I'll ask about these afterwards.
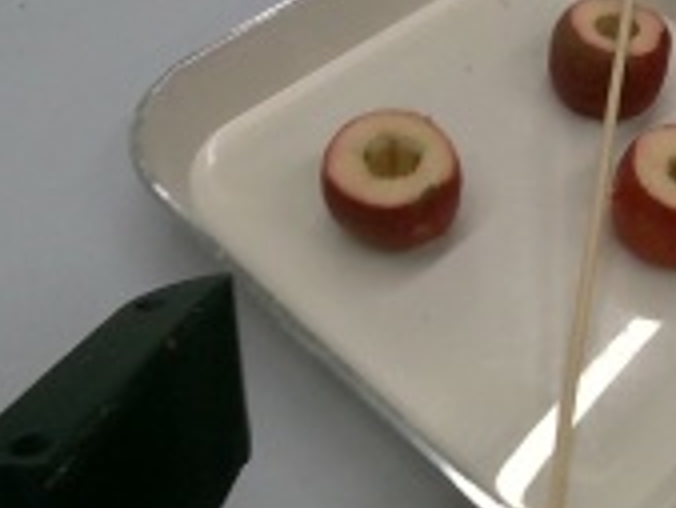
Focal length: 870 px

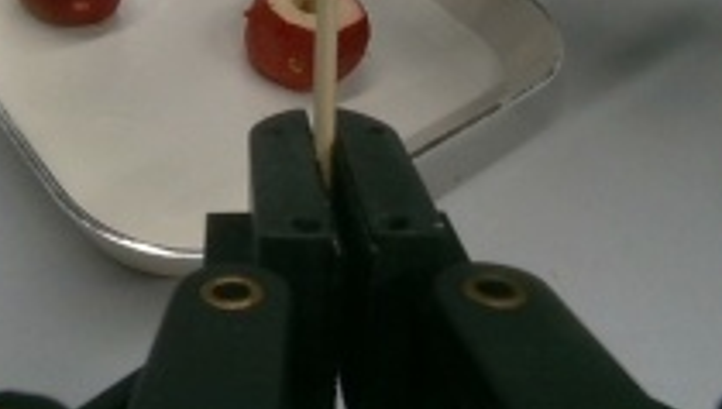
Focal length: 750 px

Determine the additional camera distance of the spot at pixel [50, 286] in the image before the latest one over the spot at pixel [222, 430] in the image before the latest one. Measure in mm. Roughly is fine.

97

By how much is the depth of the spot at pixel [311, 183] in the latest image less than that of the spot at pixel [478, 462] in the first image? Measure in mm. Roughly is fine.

71

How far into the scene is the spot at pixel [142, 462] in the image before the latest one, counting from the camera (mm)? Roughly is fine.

78

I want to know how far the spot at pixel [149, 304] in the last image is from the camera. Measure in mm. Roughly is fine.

141

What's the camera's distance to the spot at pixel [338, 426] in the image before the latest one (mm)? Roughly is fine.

167

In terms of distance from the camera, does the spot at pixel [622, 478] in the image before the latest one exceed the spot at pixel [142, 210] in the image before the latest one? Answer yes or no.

no

